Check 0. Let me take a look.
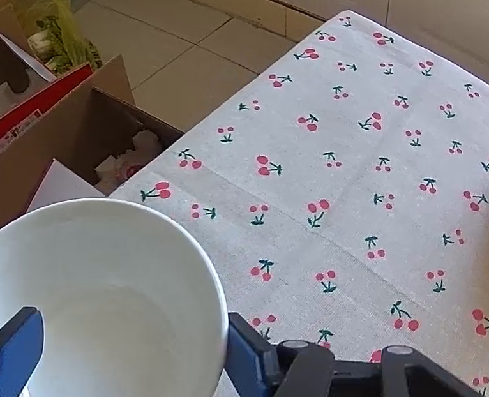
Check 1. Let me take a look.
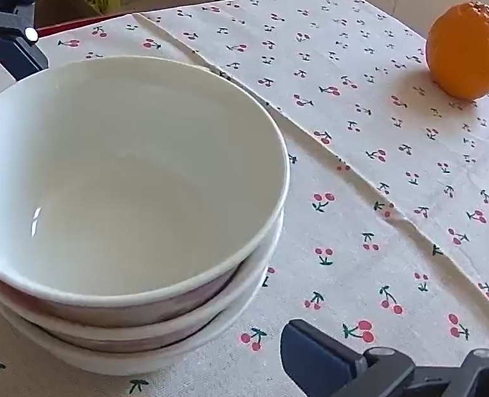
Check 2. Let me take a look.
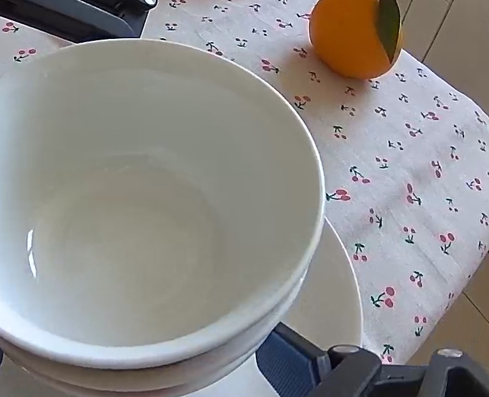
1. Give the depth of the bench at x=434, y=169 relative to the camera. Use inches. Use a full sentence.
The bench at x=434, y=169 has a depth from the camera of 13.9 inches.
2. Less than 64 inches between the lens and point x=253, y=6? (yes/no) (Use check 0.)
Yes.
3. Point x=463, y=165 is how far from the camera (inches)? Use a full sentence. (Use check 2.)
Seen from the camera, point x=463, y=165 lies at a depth of 14.6 inches.
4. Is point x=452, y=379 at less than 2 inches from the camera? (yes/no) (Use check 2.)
No.
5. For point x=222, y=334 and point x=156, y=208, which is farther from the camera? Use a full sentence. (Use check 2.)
As for point x=222, y=334 and point x=156, y=208, the farther away is point x=156, y=208.
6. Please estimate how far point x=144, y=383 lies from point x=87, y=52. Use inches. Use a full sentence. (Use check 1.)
The segment joining point x=144, y=383 and point x=87, y=52 has a length of 10.6 inches.
